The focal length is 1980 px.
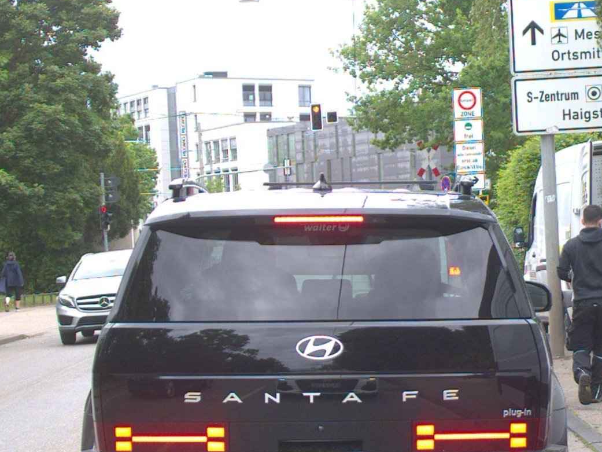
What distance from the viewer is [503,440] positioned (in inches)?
273

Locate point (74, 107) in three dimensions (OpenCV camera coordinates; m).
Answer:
(-6.67, -3.47, 58.95)

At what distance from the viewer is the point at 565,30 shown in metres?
23.8

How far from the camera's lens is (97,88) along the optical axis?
63.9 m

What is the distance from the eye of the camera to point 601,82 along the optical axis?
2373 centimetres

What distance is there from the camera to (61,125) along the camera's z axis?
59009 millimetres

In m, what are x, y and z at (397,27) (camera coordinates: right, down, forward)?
(3.10, -6.33, 63.70)

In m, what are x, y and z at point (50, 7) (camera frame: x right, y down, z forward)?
(-7.51, -6.52, 60.02)

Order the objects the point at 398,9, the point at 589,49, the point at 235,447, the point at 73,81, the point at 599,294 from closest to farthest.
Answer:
the point at 235,447, the point at 599,294, the point at 589,49, the point at 73,81, the point at 398,9

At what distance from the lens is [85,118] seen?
196 ft

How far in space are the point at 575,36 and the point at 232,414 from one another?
1753cm

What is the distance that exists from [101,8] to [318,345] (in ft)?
179

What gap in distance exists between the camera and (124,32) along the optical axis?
60.3 meters

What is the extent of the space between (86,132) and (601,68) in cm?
3866

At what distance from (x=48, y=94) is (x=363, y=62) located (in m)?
10.5

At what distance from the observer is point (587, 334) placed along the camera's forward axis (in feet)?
56.1

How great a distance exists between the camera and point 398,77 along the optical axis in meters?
63.4

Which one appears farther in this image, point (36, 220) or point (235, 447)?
point (36, 220)

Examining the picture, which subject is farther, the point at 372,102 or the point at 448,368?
the point at 372,102

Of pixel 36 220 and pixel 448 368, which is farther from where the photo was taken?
pixel 36 220

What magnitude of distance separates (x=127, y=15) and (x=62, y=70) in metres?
4.12

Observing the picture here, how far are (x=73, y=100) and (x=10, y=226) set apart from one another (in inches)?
169

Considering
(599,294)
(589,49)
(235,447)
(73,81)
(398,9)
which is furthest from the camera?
(398,9)
